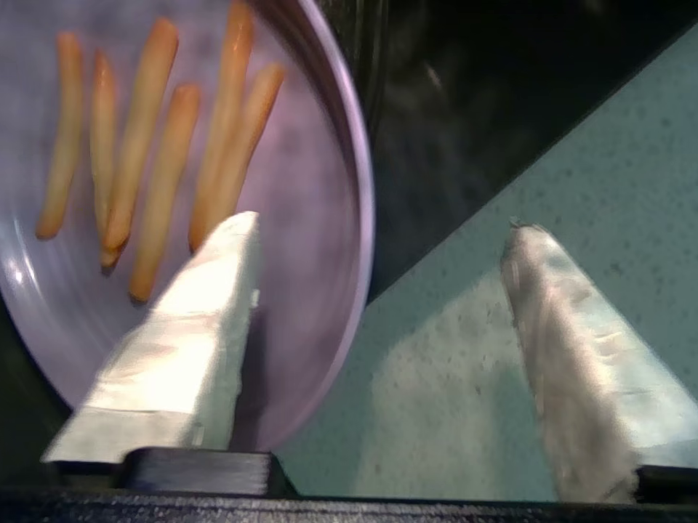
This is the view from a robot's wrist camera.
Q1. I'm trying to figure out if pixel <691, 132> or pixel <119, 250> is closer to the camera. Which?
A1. pixel <691, 132>

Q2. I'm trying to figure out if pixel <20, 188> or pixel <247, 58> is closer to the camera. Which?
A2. pixel <247, 58>

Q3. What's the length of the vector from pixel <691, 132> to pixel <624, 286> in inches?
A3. 2.3

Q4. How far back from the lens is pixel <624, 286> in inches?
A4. 7.0

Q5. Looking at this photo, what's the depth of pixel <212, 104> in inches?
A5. 6.7

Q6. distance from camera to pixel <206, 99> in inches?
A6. 6.7

